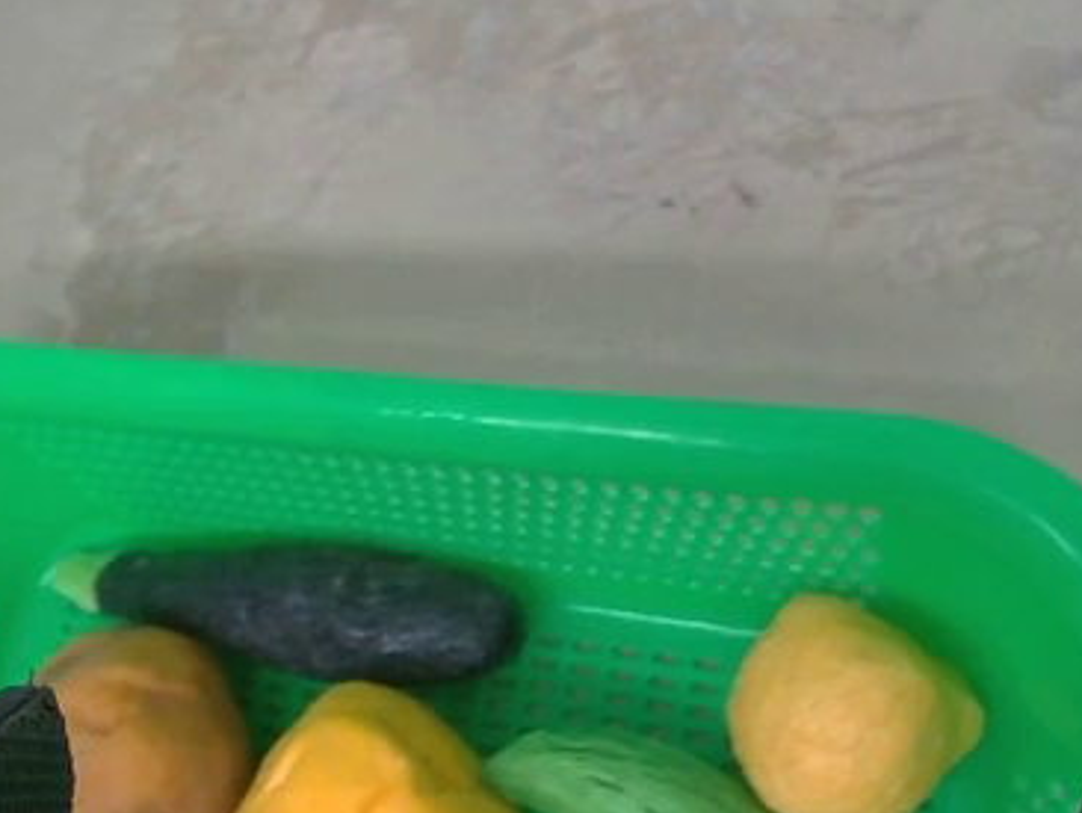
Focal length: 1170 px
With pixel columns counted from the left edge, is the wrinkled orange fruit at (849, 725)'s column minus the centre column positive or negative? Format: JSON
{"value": "positive"}

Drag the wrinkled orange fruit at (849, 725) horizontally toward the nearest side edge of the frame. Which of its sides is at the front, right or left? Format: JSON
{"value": "right"}

